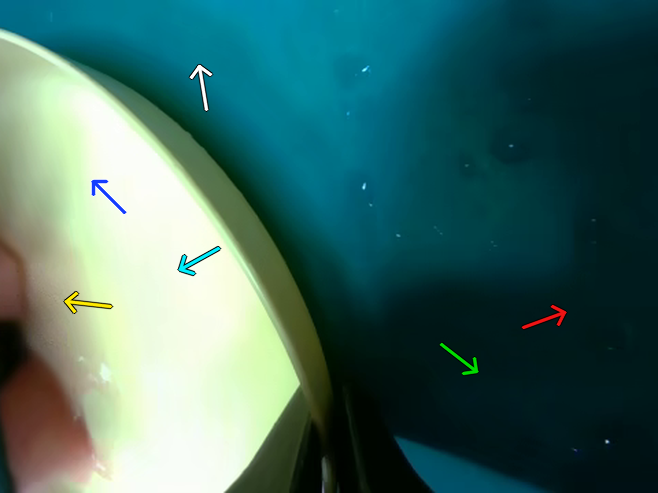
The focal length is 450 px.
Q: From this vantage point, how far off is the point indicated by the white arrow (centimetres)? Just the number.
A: 9.5
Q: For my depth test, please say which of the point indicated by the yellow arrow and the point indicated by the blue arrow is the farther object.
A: point indicated by the yellow arrow
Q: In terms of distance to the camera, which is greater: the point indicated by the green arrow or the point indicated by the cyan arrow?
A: point indicated by the cyan arrow
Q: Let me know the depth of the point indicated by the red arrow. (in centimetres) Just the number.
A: 7.3
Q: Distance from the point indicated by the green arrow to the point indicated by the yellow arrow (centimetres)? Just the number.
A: 13.0
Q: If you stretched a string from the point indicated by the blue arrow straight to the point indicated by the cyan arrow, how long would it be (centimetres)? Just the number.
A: 3.7
